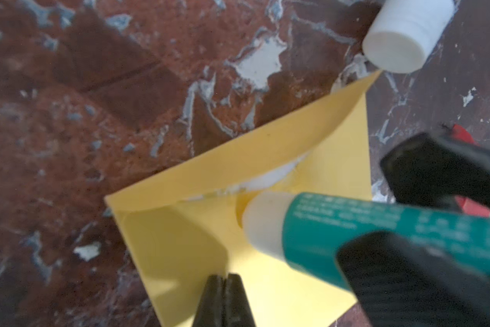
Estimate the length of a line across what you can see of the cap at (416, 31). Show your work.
Real span ≈ 2.3 cm
Edge pixels: (380, 10), (436, 43)
Apparent span = √((436 − 380)² + (43 − 10)²) = 65 px
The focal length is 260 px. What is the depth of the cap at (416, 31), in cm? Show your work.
Distance from the camera = focal length × real span / apparent span = 260 × 2.3 / 65 = 9.2 cm
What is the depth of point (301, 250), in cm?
7.2
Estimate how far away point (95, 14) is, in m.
0.07
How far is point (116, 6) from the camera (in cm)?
6.8
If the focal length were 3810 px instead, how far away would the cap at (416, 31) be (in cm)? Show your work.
Distance from the camera = focal length × real span / apparent span = 3810 × 2.3 / 65 = 134.8 cm
